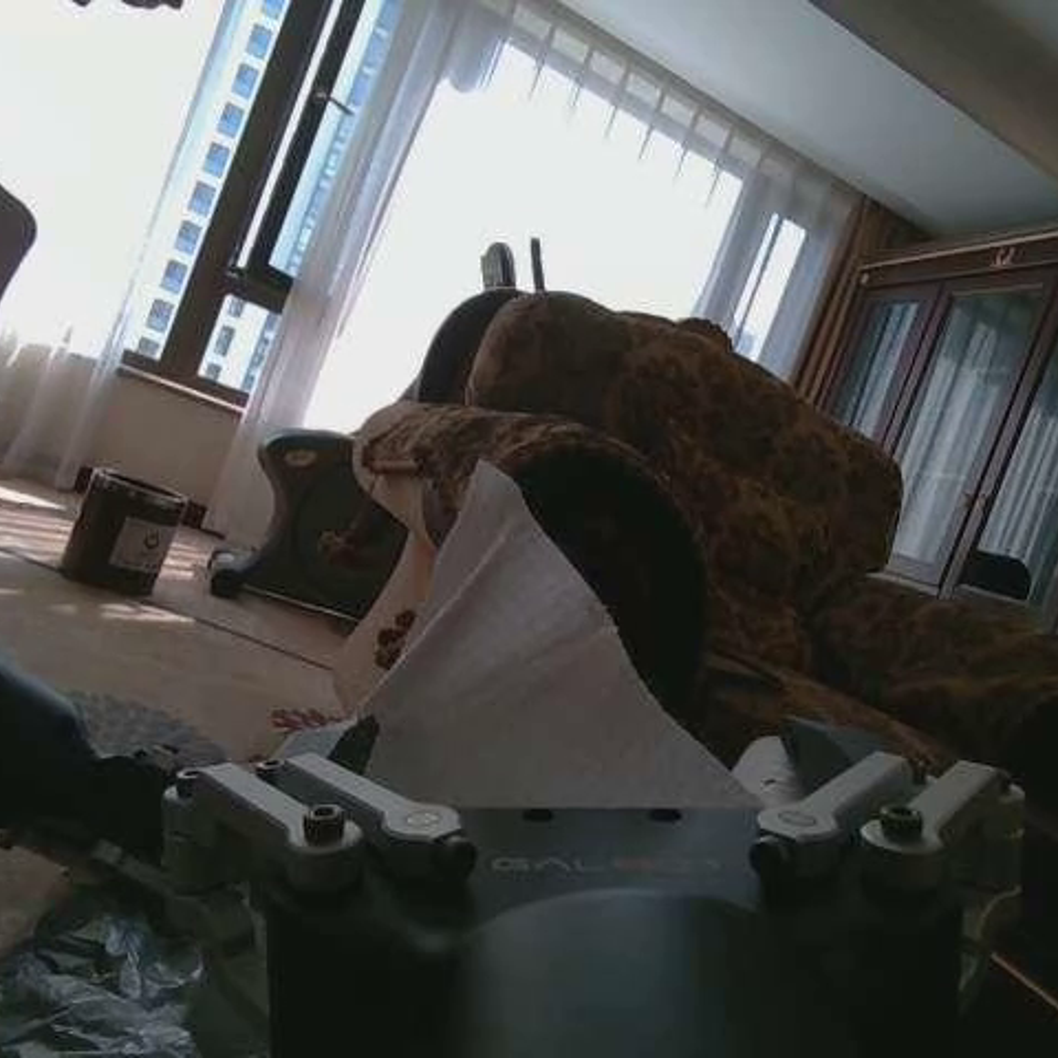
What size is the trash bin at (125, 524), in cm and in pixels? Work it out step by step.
Physical span ≈ 26.5 cm
Edge pixels: (103, 588), (141, 482)
Apparent span = sqrt((141 - 103)^2 + (588 - 482)^2) = 113 px
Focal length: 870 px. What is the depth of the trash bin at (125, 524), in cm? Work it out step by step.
Depth = focal length * physical span / apparent span = 870 * 26.5 / 113 = 204.0 cm
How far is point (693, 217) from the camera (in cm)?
354.6
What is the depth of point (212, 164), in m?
3.051
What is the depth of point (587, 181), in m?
3.376
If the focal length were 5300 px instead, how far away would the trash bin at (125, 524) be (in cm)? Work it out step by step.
Depth = focal length * physical span / apparent span = 5300 * 26.5 / 113 = 1242.9 cm
